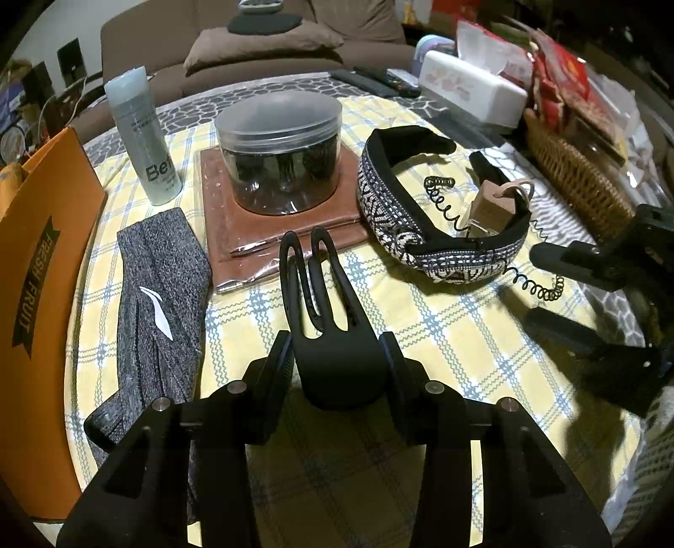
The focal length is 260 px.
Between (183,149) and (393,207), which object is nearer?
(393,207)

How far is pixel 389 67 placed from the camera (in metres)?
0.836

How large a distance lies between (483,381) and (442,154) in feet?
0.639

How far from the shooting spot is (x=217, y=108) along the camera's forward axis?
0.312 meters

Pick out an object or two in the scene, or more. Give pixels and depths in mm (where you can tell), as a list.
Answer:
- grey bottle [143,139]: 136 mm
- brown packet [287,219]: 166 mm
- patterned black-and-white pouch [421,219]: 124 mm
- grey headband [164,287]: 120 mm
- clear round jar [278,148]
- orange box [38,295]

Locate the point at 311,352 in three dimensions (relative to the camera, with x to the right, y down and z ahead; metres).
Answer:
(-0.009, 0.032, 0.101)

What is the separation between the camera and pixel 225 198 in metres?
0.178

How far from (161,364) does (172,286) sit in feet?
0.140

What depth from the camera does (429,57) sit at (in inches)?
12.04

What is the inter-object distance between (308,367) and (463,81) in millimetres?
418

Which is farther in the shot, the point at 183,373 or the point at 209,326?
the point at 209,326

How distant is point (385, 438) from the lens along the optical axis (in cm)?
10.0

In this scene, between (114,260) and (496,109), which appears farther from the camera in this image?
(496,109)

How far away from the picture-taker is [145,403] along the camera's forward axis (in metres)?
0.093

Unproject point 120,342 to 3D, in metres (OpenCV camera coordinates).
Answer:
(-0.127, 0.042, 0.111)

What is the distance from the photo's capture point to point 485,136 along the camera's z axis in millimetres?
283

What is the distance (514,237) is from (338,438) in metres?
0.143

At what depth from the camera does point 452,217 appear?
0.595 feet
